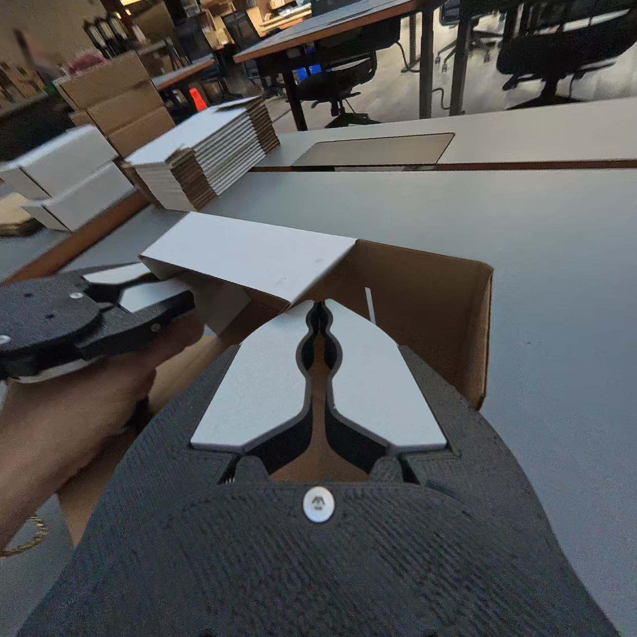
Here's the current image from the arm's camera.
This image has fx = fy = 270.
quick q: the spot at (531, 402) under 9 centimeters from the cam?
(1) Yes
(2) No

2

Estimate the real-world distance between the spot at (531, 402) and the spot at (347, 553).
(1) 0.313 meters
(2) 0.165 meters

2

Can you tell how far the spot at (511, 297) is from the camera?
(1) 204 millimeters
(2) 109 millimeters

1

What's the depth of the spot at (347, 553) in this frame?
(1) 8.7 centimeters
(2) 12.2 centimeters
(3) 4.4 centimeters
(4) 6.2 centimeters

3

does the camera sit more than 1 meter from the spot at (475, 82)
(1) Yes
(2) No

1

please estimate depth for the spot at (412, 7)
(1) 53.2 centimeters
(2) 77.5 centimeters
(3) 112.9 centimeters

3

